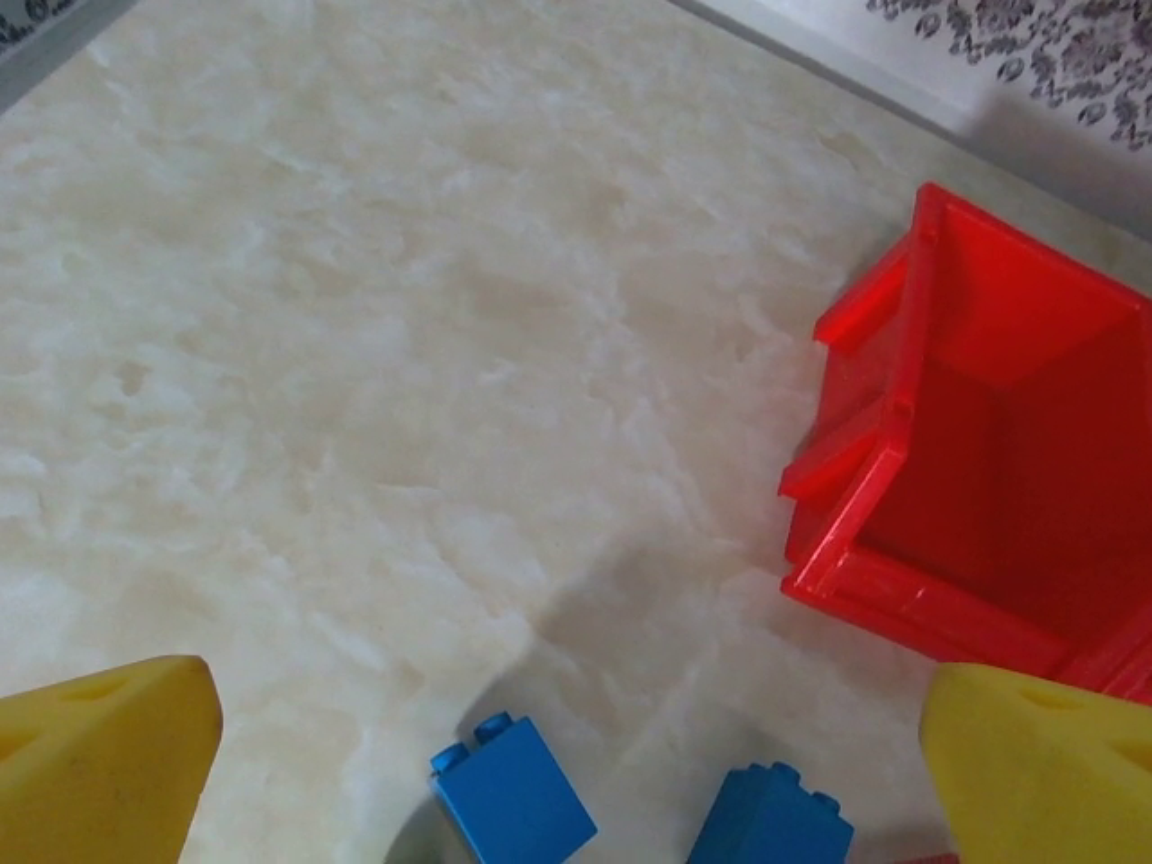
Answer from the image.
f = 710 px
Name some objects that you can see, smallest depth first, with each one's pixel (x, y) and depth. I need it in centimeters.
- blue toy block: [510, 800]; 20.1 cm
- blue toy block: [760, 814]; 21.7 cm
- red plastic bin: [971, 481]; 33.6 cm

